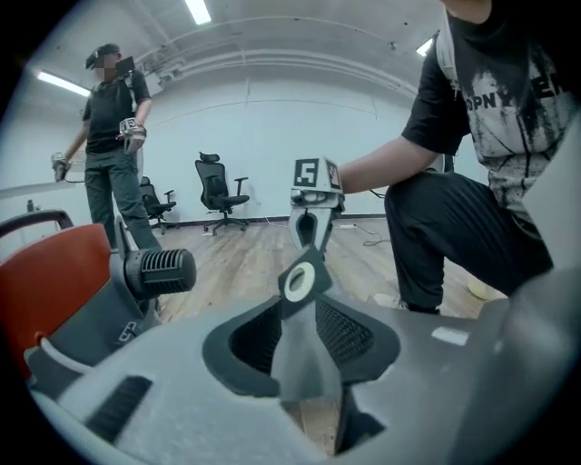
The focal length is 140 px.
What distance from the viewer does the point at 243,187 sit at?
2349 millimetres

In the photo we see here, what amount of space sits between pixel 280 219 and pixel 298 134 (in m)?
1.59

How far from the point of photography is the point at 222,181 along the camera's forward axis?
210.2cm

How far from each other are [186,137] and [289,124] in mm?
2046

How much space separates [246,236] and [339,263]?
1.16 metres

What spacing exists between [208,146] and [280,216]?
76.73 inches

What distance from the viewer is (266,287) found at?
2.303 feet

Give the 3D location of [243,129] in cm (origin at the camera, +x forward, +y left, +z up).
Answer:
(208.4, 88.4, 185.9)

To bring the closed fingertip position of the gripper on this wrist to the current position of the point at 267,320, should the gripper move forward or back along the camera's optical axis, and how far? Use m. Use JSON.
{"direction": "back", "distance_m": 0.030}

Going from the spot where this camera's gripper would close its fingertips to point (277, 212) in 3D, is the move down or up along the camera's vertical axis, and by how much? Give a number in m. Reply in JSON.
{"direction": "up", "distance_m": 0.407}

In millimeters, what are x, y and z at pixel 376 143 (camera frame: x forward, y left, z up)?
(2265, -1716, 1788)

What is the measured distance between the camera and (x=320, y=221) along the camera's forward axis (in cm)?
26.5

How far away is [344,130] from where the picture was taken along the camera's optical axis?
2187 mm

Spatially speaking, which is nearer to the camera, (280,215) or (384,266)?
(384,266)

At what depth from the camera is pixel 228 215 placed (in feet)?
7.82

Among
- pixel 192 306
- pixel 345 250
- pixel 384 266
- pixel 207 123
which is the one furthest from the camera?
pixel 207 123

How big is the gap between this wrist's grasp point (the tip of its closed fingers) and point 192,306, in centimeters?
71.8

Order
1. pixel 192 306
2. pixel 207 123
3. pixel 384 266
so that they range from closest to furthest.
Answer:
1. pixel 192 306
2. pixel 384 266
3. pixel 207 123

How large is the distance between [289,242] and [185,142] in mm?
2886

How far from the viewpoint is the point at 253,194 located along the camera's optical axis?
7.854 ft

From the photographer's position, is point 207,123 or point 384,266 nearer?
point 384,266

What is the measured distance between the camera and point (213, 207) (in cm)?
187.4

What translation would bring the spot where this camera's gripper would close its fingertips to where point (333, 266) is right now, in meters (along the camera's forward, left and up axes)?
(0.775, -0.270, -0.185)

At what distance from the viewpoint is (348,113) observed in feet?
6.86

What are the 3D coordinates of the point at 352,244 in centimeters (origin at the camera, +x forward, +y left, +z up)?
(126.4, -58.6, -13.2)

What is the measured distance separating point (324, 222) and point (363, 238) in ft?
4.53

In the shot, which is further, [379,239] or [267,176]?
[267,176]
